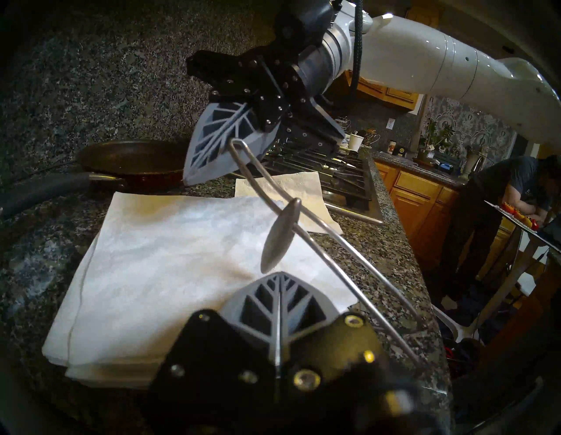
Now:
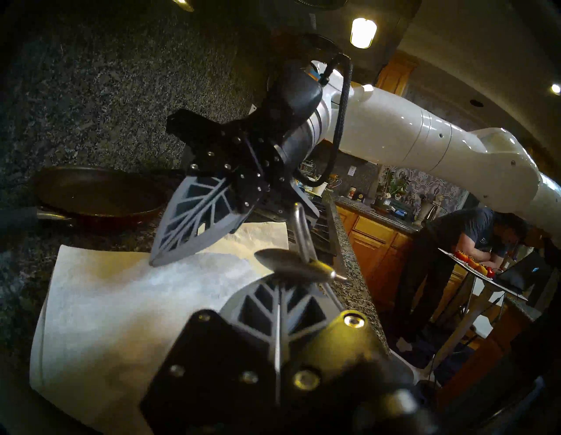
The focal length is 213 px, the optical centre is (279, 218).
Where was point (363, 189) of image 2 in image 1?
[404, 143]
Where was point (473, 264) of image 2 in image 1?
[519, 216]
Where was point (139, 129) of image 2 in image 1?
[170, 102]
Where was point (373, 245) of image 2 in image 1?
[417, 201]
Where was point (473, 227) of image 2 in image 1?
[519, 177]
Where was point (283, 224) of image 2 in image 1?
[315, 173]
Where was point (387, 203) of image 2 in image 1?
[430, 156]
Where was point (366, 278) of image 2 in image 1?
[410, 236]
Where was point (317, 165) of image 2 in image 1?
[352, 121]
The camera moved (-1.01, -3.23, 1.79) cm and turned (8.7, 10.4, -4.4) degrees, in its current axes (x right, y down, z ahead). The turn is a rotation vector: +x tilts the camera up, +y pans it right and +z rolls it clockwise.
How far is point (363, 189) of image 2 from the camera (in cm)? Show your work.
In image 1: (404, 143)
Lens distortion: too large to triangulate
Estimated depth ≈ 241.1 cm
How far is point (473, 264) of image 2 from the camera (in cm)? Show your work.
In image 1: (519, 216)
Lens distortion: too large to triangulate
Estimated depth ≈ 100.0 cm
